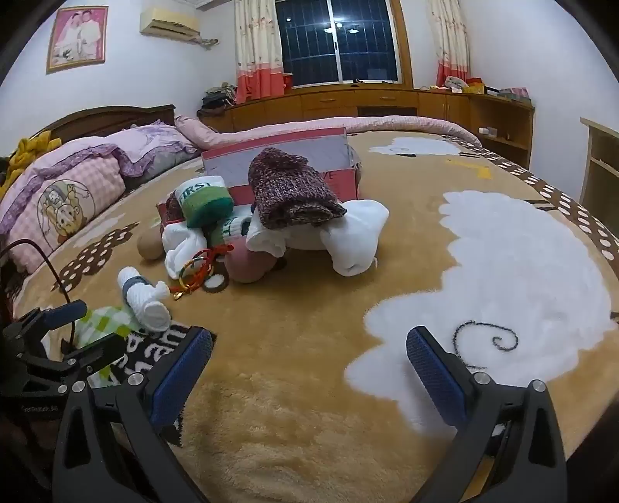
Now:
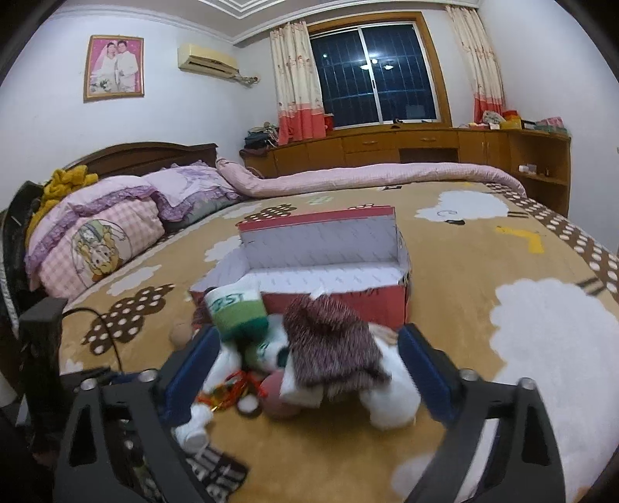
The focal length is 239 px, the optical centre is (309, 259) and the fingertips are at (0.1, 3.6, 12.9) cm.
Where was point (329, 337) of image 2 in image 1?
[288, 173]
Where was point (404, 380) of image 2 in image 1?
[360, 219]
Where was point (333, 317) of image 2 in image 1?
[291, 156]
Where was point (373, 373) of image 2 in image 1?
[329, 206]
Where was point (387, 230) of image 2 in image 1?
[339, 149]
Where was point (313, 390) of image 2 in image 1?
[277, 232]
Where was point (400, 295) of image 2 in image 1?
[351, 176]
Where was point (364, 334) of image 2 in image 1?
[319, 179]
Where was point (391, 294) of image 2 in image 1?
[342, 177]
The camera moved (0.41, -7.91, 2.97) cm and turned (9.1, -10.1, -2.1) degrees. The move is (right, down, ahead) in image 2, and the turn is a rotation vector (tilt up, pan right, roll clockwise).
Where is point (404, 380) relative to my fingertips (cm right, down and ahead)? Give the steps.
Same point in image 1: (360, 219)
Lens distortion: too large to triangulate
Depth by eye: about 13.1 cm
Right of the camera: about 6.2 cm
Down from the camera: about 7.8 cm
From the fingertips = (right, down, depth) - fingertips = (6.2, 7.8, 13.1) - (0.1, 3.6, 12.9) = (6.1, 4.2, 0.2) cm
Is that point where the fingertips would close? no
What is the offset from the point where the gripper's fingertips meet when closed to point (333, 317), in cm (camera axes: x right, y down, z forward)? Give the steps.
Same point in image 1: (291, 156)
Lens distortion: small
Without the rotation = (291, 156) rotated by (-9.1, 10.1, 2.1) degrees = (336, 198)
Shift in y = 198 - 317 = -119 px
Pixels from centre = 198 - 259 = -61 px
Depth = (focal length * move down - pixels from centre * move ahead) / shift = (239 * (-7.91) - (-61) * 2.97) / (-119) = (-1890.49 - (-181.17)) / (-119) = -1709.32 / (-119) = 14.4 cm
Right of the camera = (x - centre x) * depth / focal length = (333 - 309) * 14.4 / 239 = 1.4 cm
Down from the camera = (y - centre y) * depth / focal length = (317 - 259) * 14.4 / 239 = 3.5 cm
From the fingertips = (right, down, depth) - fingertips = (1.4, 3.5, 14.4) - (0.1, 3.6, 12.9) = (1.3, -0.1, 1.5) cm
Is that point where the fingertips would close? maybe
